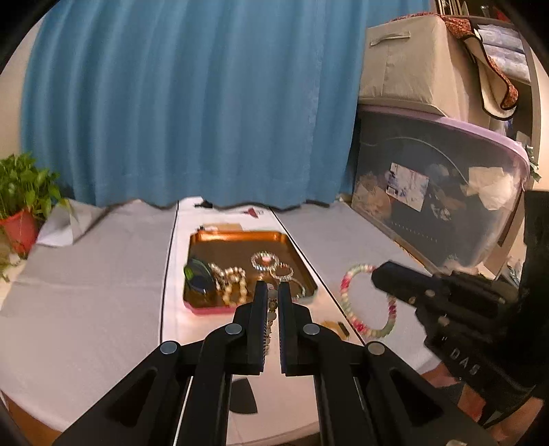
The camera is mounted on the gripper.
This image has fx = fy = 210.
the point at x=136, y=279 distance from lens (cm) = 36.4
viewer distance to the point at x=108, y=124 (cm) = 42.7
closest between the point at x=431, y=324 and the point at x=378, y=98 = point at x=431, y=324
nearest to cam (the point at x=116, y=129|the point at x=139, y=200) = point at x=116, y=129
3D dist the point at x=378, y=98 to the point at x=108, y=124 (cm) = 83.5
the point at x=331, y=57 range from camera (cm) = 52.2
